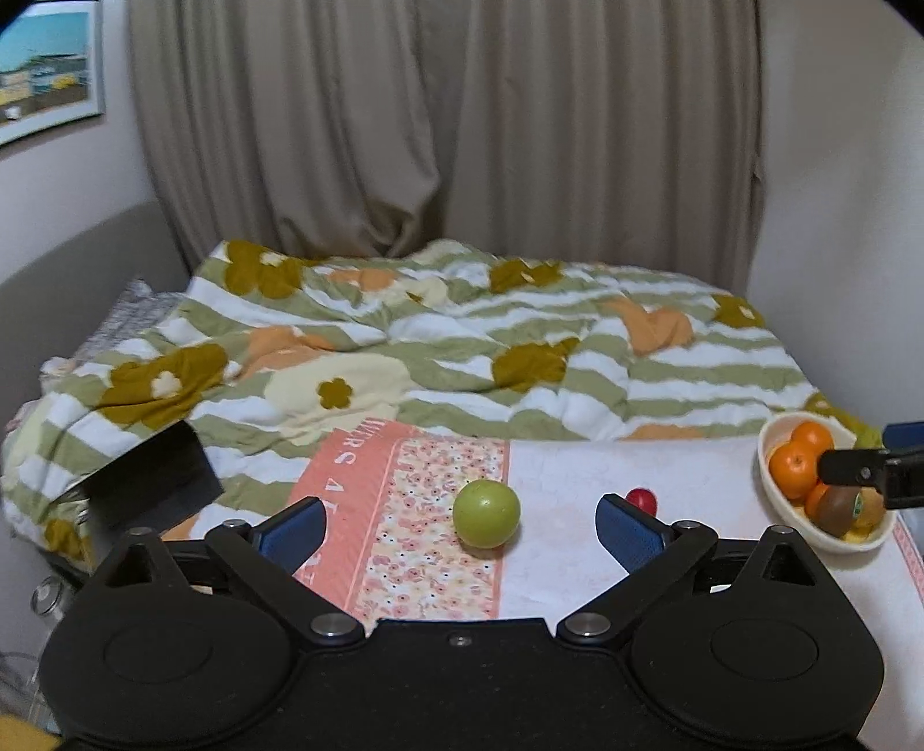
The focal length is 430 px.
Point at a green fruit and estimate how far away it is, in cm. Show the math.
Location: (485, 509)
Opposite edges: (486, 479), (486, 548)
Span in the image = 548 - 479 = 69 px
True span ~ 5.4 cm
Distance = focal length * true span / span in the image = 430 * 5.4 / 69 = 33.7 cm
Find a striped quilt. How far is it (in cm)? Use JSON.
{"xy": [277, 350], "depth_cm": 88.5}
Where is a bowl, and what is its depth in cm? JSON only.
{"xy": [778, 428], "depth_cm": 39.4}
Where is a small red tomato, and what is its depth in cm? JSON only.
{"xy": [643, 494], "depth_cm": 34.8}
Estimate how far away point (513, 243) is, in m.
1.45
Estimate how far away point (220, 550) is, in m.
0.08
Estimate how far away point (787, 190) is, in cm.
91.7
